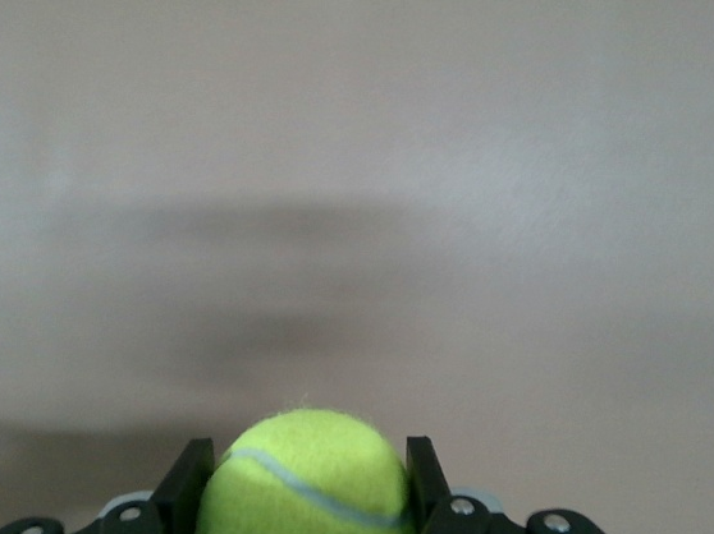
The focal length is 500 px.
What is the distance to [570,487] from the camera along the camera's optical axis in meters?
0.403

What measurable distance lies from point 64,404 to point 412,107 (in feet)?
1.291

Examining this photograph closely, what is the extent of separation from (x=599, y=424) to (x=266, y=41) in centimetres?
39.9

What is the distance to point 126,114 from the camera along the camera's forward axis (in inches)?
15.61

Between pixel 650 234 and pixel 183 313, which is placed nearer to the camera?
pixel 650 234

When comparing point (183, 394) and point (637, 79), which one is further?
point (183, 394)

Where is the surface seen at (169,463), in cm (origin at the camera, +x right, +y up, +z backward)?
(-16.7, -17.4, -42.9)

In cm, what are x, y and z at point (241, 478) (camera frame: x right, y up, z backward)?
(-3.0, -5.4, -12.4)

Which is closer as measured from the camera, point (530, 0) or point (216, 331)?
point (530, 0)

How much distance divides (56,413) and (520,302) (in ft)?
1.356

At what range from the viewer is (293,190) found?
39.3 centimetres

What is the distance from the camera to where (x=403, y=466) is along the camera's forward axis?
14.0cm

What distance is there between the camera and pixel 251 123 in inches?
15.33

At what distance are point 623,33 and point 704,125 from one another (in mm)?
88

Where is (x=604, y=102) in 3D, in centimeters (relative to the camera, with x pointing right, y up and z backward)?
(18.1, 12.0, -36.7)

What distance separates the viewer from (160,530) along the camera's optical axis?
103 mm

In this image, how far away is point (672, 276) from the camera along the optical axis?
378 millimetres

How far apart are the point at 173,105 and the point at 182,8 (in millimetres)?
74

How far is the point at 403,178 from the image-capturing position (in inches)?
15.16

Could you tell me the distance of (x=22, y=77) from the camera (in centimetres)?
40.0

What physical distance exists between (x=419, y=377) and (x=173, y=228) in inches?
9.29
